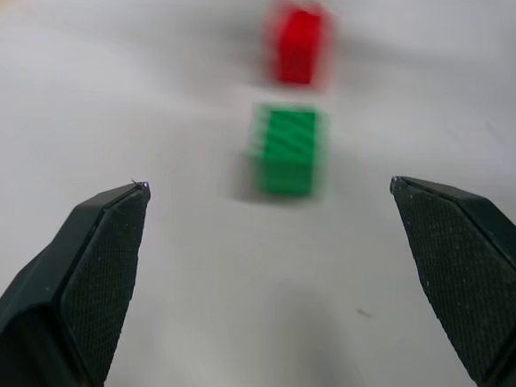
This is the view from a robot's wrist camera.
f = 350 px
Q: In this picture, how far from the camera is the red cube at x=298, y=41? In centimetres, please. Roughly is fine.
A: It's 19 cm away.
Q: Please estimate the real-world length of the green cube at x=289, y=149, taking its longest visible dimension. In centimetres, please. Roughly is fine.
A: It's 4 cm long.
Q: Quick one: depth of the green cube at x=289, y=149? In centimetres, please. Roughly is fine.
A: I'd estimate 16 cm.
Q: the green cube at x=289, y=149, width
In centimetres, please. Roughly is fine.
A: Close to 3 cm.
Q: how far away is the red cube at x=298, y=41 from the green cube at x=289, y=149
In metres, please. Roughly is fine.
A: That's roughly 0.07 m.
